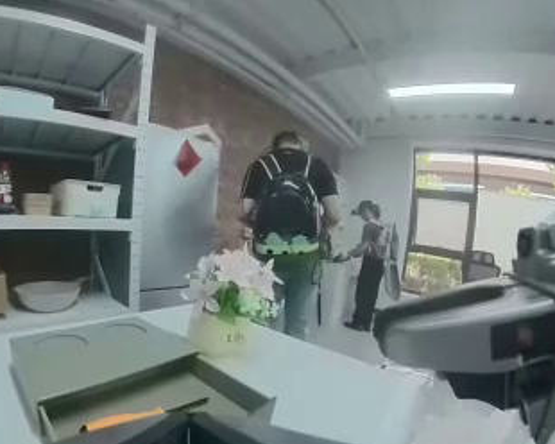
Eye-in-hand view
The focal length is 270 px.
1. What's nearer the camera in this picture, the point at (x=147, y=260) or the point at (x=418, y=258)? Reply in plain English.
The point at (x=147, y=260) is closer.
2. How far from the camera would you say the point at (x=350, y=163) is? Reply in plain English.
4.91 m, roughly.
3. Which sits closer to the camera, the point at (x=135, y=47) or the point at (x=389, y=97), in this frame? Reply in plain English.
Should be the point at (x=135, y=47).
